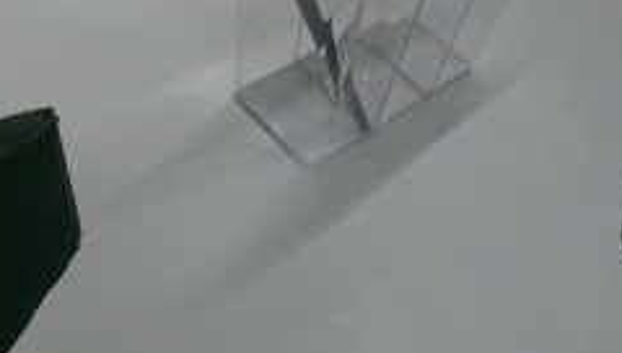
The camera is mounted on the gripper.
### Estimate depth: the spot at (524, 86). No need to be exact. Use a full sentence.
Measured from the camera, the spot at (524, 86) is 12in away.

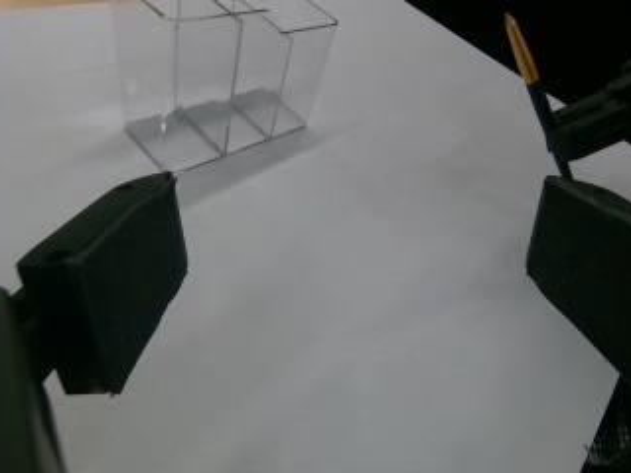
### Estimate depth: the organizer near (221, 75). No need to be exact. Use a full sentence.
Measured from the camera, the organizer near (221, 75) is 10in away.

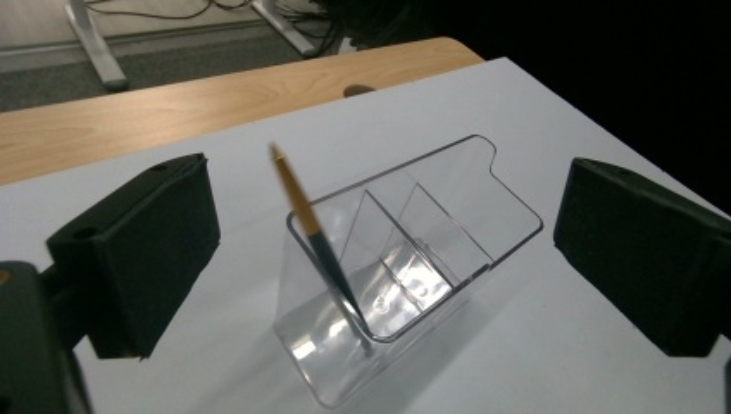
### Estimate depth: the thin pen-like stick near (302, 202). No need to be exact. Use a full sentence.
Measured from the camera, the thin pen-like stick near (302, 202) is 6in away.

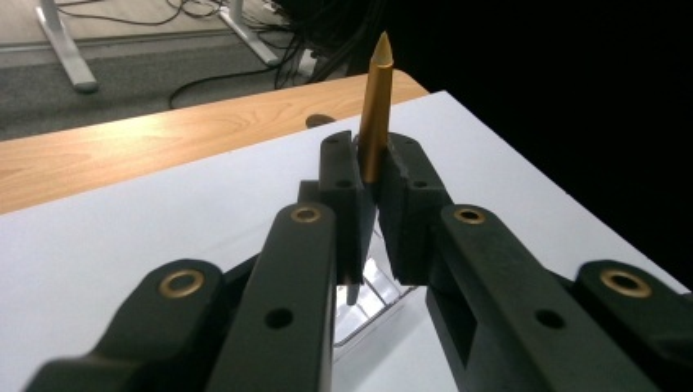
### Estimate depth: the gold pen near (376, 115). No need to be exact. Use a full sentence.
Measured from the camera, the gold pen near (376, 115) is 4in away.

